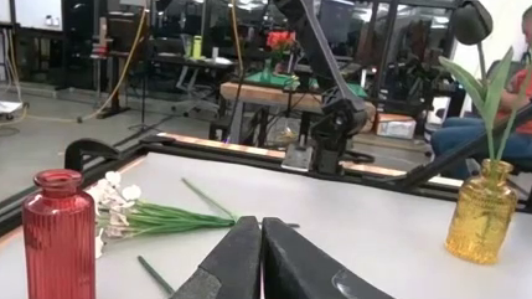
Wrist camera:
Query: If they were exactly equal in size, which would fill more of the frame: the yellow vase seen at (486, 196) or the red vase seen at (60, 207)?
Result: The red vase
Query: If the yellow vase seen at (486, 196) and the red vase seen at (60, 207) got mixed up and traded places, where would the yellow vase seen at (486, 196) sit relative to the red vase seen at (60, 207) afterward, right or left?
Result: Left
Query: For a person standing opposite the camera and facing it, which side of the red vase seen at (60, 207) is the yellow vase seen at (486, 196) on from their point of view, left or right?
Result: Left
